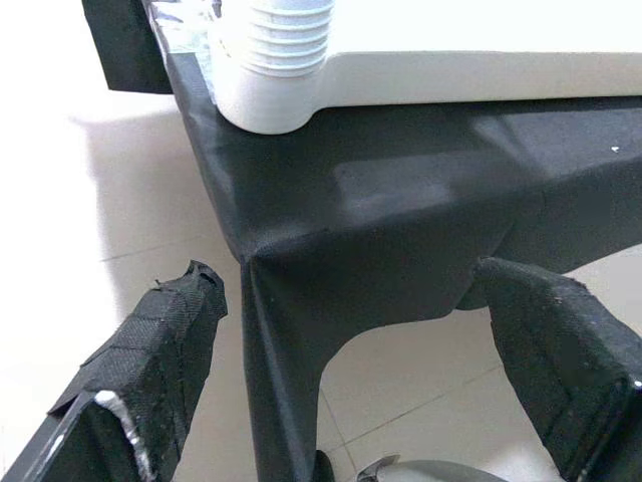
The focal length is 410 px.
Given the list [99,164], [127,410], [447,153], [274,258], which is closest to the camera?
[127,410]

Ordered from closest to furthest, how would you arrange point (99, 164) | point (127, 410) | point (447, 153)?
point (127, 410)
point (447, 153)
point (99, 164)

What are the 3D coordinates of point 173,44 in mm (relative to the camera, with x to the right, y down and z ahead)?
(-90, -115, 239)

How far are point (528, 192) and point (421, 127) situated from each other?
76 millimetres

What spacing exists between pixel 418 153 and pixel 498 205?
56 mm

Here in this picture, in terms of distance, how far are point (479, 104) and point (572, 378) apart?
0.25 m

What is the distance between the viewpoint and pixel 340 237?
7.94 inches

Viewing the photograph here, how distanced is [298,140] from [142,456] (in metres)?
0.18

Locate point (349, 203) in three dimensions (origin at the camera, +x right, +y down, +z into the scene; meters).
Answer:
(0.013, -0.019, 0.209)

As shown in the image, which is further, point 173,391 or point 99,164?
point 99,164

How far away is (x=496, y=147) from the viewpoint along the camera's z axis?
26.1 cm

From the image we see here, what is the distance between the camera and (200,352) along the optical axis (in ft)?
0.28

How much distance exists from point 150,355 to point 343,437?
811 mm

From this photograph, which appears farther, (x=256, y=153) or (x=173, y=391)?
(x=256, y=153)

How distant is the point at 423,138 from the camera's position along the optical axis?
0.821 feet

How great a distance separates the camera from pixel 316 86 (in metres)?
0.21

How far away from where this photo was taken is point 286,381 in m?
0.22

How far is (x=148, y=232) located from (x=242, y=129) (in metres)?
0.80

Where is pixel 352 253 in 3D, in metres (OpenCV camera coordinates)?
(0.014, 0.007, 0.212)

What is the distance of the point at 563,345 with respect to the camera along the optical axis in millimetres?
72

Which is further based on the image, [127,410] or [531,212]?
[531,212]

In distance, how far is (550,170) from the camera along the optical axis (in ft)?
0.85

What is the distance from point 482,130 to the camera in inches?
10.56
